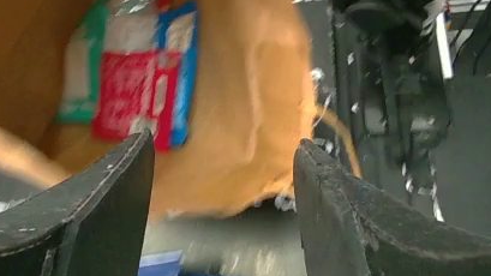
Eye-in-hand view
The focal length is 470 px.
If the arm is centered on the blue packet at (178,23) and needs to be centered on the teal packet at (84,47), does it move right or left in the camera view? left
If the gripper needs to retreat from the teal packet at (84,47), does it go left or right from the camera's viewpoint? right
If this image were spun half a turn, would the gripper appear right of the blue packet at (178,23)? no
